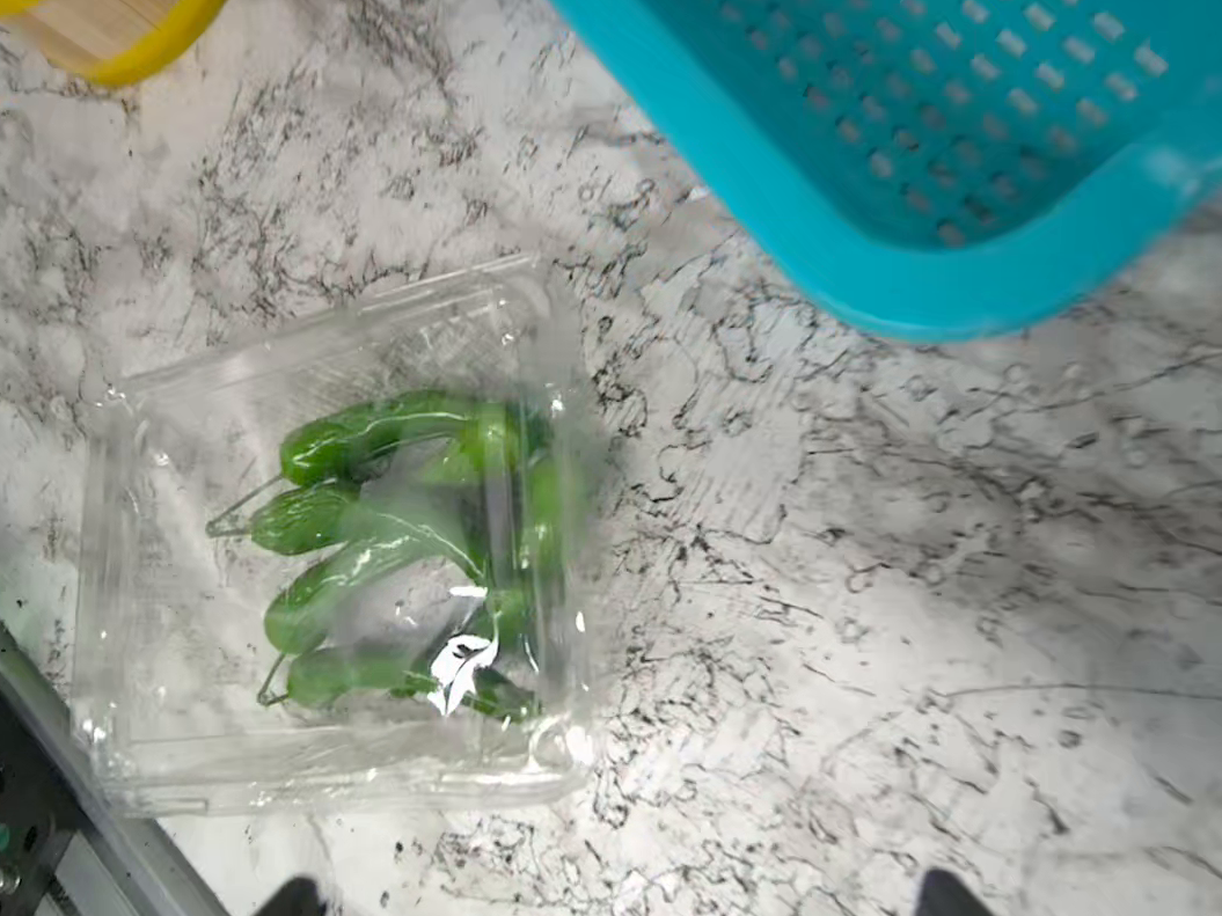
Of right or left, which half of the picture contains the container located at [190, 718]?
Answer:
left
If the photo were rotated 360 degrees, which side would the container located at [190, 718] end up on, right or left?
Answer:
left
